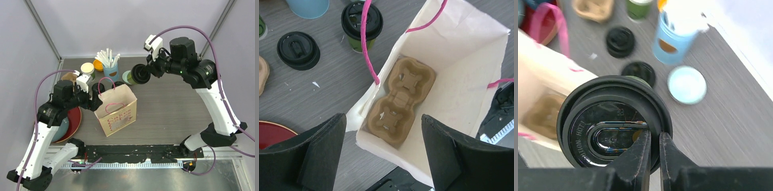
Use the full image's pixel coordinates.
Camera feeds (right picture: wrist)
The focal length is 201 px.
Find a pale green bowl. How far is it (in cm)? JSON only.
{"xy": [687, 85], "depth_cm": 60.2}
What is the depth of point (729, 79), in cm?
65.6
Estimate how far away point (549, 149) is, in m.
0.518
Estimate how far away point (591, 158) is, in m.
0.151
